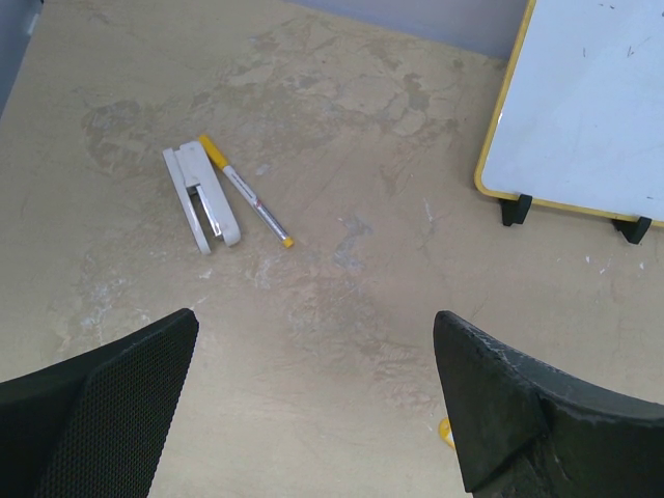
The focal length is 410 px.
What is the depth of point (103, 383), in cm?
8.7
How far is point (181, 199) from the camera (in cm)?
36.5
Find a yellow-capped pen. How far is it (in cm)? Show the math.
Position in the image: (218, 158)
Edges: (200, 136), (290, 246)
Size in pixels = √((290 − 200)² + (246 − 136)²) = 142 px
Real size ≈ 14.1 cm
Distance = focal length × real size ÷ size in pixels = 410 × 14.1 ÷ 142 = 40.7 cm
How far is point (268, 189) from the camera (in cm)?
40.9
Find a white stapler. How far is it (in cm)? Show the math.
Position in the image: (190, 168)
Edges: (182, 145), (218, 237)
Size in pixels = √((218 − 182)² + (237 − 145)²) = 99 px
Real size ≈ 9.2 cm
Distance = focal length × real size ÷ size in pixels = 410 × 9.2 ÷ 99 = 38.1 cm
